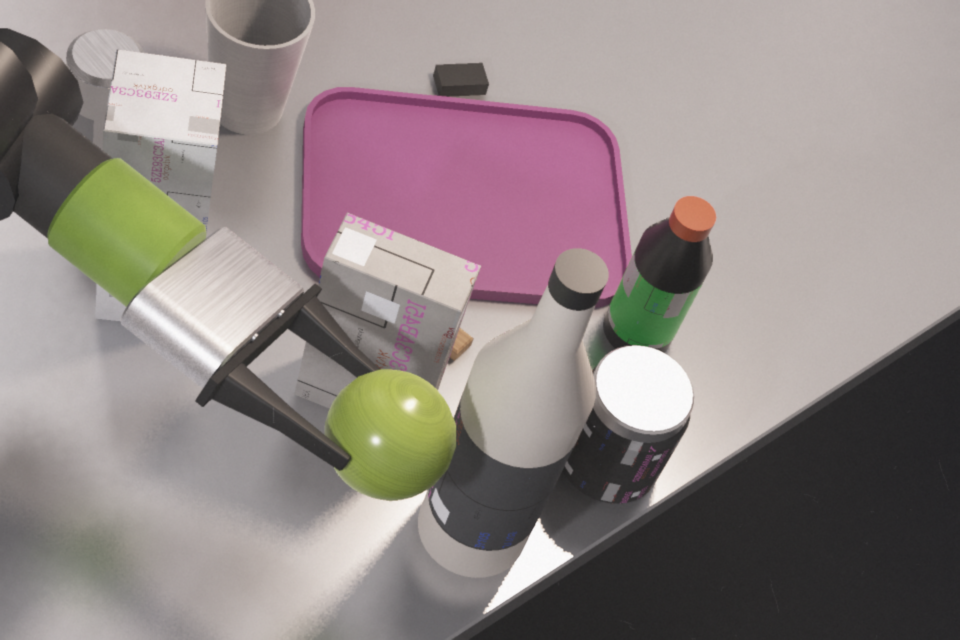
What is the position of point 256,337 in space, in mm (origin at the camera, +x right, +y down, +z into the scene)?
(-127, 10, 996)

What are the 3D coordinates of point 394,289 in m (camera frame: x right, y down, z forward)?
(-0.054, -0.019, 1.093)

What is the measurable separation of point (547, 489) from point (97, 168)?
33.8cm

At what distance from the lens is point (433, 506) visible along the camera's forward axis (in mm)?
1140

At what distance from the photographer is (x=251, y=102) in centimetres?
130.9

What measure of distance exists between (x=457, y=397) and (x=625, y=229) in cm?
20.8

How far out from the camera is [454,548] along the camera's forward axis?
114.6cm

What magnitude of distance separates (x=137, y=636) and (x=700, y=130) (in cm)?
63.7

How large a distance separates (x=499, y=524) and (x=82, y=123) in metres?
0.41

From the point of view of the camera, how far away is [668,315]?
1254mm

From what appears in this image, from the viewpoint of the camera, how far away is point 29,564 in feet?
3.65

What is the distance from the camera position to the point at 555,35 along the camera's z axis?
147.4 centimetres

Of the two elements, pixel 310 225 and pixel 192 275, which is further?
pixel 310 225

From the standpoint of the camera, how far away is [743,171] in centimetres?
143.0

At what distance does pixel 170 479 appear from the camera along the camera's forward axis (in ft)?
3.83

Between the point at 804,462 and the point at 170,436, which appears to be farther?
the point at 804,462

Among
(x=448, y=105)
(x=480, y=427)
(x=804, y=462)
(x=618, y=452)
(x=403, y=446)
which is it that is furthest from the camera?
(x=804, y=462)
